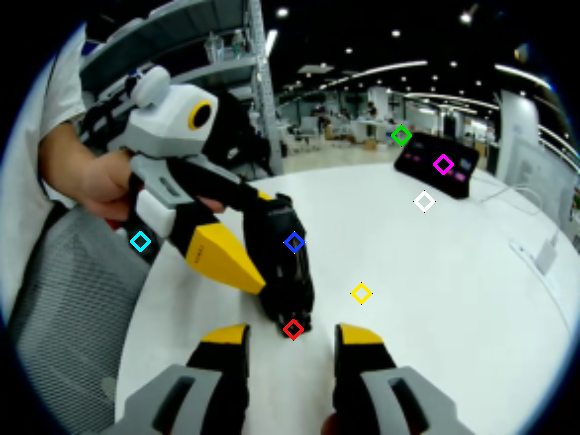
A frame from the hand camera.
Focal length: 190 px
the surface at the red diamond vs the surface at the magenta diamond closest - The surface at the red diamond.
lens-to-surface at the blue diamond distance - 5.5 inches.
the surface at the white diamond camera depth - 12.8 inches.
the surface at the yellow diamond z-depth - 7.1 inches.
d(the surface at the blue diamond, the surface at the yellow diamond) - 3.9 inches.
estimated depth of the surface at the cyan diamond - 45.3 inches.
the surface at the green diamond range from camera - 151.6 inches.
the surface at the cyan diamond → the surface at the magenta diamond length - 69.3 inches.
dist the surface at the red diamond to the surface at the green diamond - 206.3 inches.
